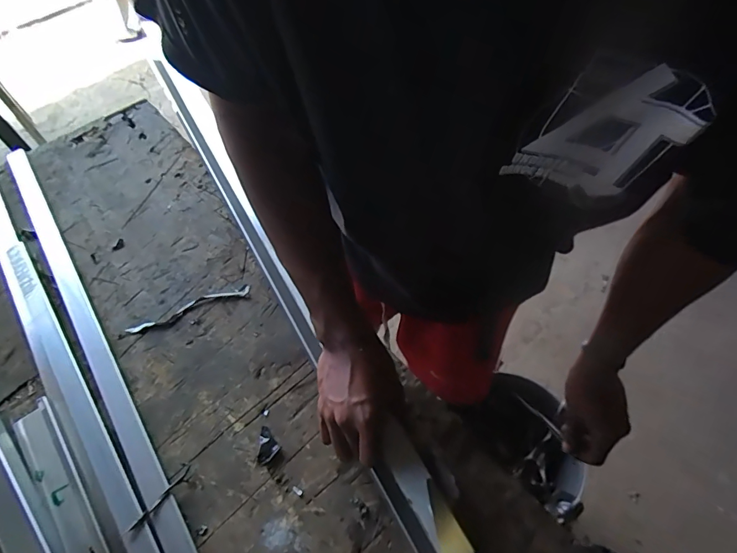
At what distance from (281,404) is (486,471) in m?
0.243

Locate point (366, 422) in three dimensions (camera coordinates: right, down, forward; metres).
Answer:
(-0.002, 0.138, 0.401)

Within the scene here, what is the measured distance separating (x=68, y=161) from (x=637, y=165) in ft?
2.680

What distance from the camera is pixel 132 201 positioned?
676 millimetres

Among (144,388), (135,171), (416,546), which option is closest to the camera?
(416,546)

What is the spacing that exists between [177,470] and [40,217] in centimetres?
46.0

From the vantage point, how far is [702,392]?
130.8 cm

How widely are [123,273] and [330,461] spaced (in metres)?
0.399

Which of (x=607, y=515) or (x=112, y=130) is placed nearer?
(x=112, y=130)

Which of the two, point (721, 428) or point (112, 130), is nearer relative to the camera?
point (112, 130)

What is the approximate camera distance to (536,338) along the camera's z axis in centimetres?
135.3

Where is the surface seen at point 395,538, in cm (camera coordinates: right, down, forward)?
(2.7, 26.3, 42.6)

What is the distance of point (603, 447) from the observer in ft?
1.761

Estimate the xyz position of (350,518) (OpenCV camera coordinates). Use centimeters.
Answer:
(-1.9, 24.9, 43.5)

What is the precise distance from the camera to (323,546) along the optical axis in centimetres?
42.4

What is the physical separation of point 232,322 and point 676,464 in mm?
1302

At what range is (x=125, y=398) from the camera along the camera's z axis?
0.517m

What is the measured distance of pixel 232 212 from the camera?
628mm

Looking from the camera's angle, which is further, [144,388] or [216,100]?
[144,388]

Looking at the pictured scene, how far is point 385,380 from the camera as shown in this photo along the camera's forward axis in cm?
43.2

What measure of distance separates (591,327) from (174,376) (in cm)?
122.4

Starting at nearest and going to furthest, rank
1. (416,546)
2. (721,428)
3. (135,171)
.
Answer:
(416,546)
(135,171)
(721,428)

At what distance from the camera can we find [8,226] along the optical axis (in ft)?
2.135
